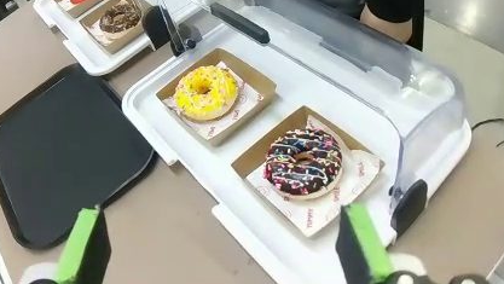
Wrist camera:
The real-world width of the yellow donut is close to 86 mm.
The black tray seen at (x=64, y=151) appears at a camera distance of 668 mm.
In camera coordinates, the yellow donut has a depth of 616 mm.
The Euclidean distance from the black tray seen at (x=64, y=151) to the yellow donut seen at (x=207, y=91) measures 248 mm.
